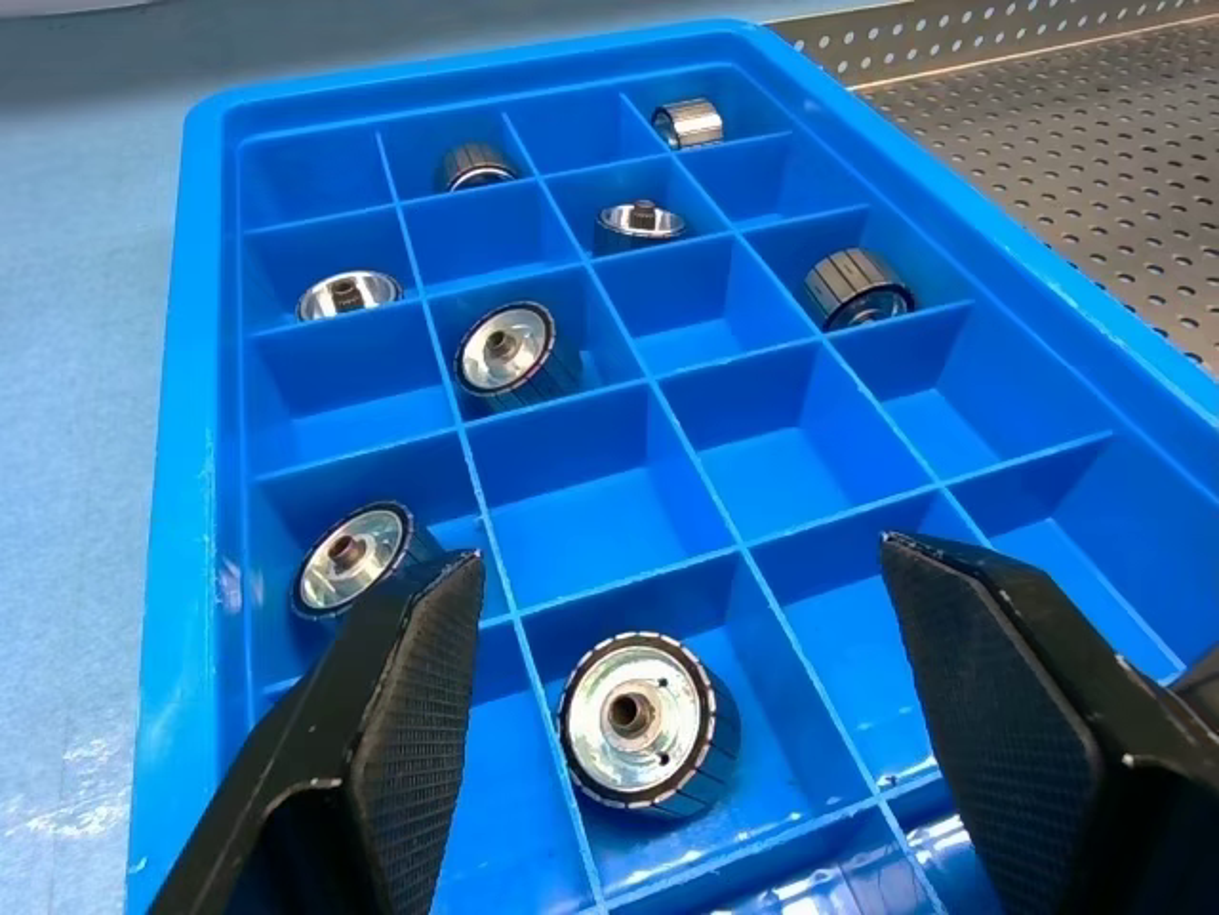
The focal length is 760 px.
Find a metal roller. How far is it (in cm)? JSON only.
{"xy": [650, 723], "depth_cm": 15.3}
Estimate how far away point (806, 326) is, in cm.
21.8
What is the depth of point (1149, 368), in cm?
17.5
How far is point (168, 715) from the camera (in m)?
0.122
